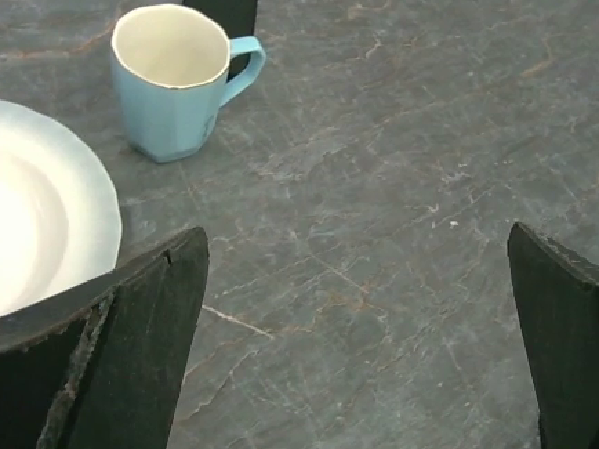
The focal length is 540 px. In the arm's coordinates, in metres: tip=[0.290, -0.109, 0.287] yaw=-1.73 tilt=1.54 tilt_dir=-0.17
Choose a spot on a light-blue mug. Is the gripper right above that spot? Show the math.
Light-blue mug: pixel (173, 54)
Spot straight below the gripper: (232, 442)
Offset right in the picture ≈ -0.094 m
Offset up in the picture ≈ 0.257 m
Picture right, in the arm's axes = (cos(yaw), sin(yaw)) = (cos(-1.73), sin(-1.73)) = (-0.159, -0.987)
Picture up, in the arm's axes = (-sin(yaw), cos(yaw)) = (0.987, -0.159)
Move = offset right × picture right + offset up × picture up = -0.094 × (-0.159, -0.987) + 0.257 × (0.987, -0.159) = (0.269, 0.052) m
Target = tip + move = (0.290, -0.109) + (0.269, 0.052) = (0.559, -0.057) m
Distance to move = √(0.269² + 0.052²) = 0.274 m
Lined up (within 0.02 m)? 0.274 ≥ 0.02, so no
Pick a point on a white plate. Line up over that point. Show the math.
White plate: pixel (17, 210)
Spot straight below the gripper: (232, 442)
Offset right in the picture ≈ -0.163 m
Offset up in the picture ≈ 0.117 m
Picture right, in the arm's axes = (cos(yaw), sin(yaw)) = (cos(-1.73), sin(-1.73)) = (-0.159, -0.987)
Picture up, in the arm's axes = (-sin(yaw), cos(yaw)) = (0.987, -0.159)
Move = offset right × picture right + offset up × picture up = -0.163 × (-0.159, -0.987) + 0.117 × (0.987, -0.159) = (0.141, 0.142) m
Target = tip + move = (0.290, -0.109) + (0.141, 0.142) = (0.431, 0.033) m
Distance to move = √(0.141² + 0.142²) = 0.200 m
Already lined up (within 0.02 m)? 0.200 ≥ 0.02, so no
